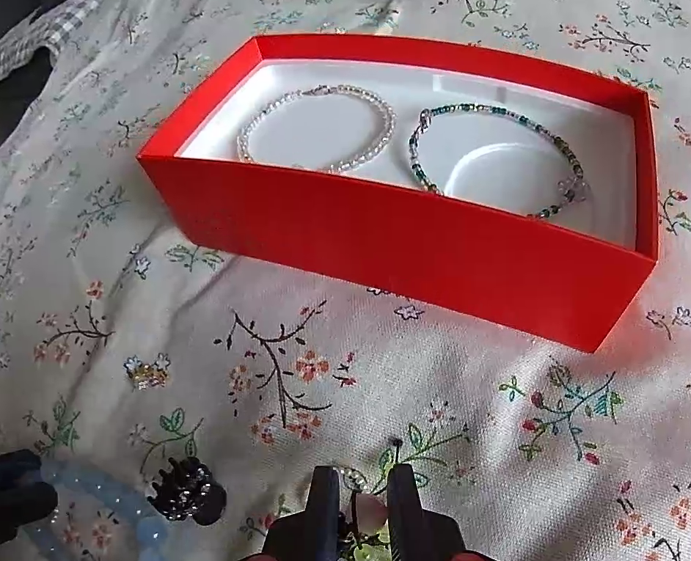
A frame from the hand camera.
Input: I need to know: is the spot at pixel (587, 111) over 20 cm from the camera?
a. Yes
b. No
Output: b. No
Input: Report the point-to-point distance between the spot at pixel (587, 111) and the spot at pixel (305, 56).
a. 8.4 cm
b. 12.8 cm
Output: b. 12.8 cm
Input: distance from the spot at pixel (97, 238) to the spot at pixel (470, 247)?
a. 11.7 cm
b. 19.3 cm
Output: b. 19.3 cm
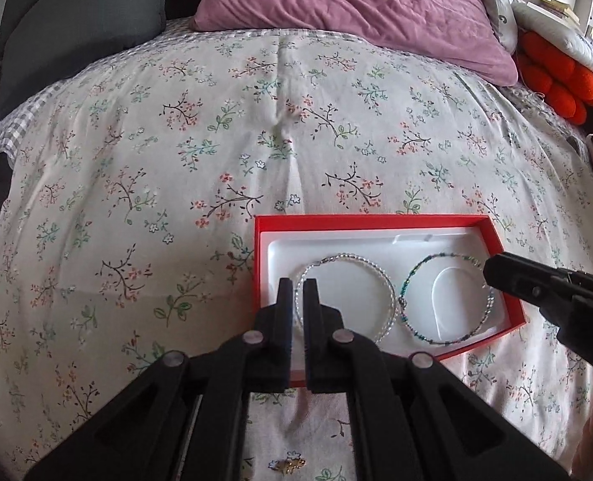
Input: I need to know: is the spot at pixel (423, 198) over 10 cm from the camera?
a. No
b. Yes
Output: b. Yes
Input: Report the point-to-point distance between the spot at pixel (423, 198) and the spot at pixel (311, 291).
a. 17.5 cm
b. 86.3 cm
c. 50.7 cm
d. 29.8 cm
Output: a. 17.5 cm
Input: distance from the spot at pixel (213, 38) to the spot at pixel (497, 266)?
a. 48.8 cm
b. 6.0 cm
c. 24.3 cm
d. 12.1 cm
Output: a. 48.8 cm
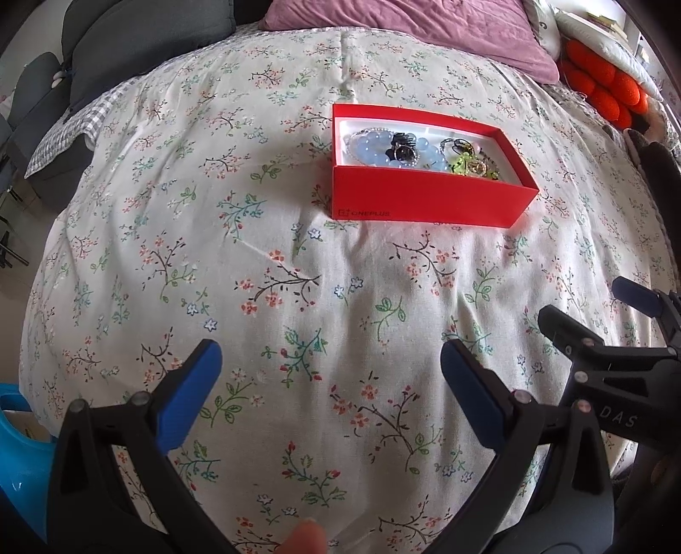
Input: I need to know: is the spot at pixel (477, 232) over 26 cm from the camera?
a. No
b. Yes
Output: a. No
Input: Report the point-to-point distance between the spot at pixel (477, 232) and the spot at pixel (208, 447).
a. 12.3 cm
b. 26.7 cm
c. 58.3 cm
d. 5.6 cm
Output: b. 26.7 cm
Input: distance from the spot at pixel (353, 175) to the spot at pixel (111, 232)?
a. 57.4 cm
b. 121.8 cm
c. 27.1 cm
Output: c. 27.1 cm
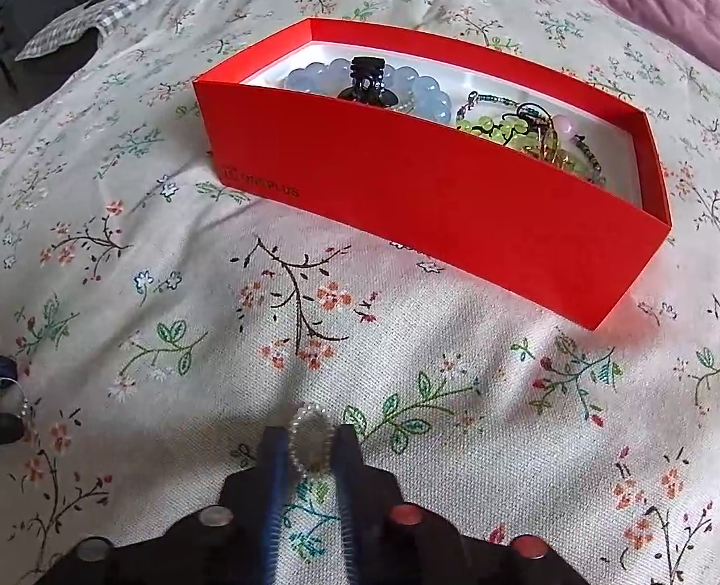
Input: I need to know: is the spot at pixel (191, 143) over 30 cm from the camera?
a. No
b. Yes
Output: a. No
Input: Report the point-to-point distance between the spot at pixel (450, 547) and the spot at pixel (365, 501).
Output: 2.3 cm
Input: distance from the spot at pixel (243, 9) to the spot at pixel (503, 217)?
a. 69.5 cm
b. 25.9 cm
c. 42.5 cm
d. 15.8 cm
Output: c. 42.5 cm
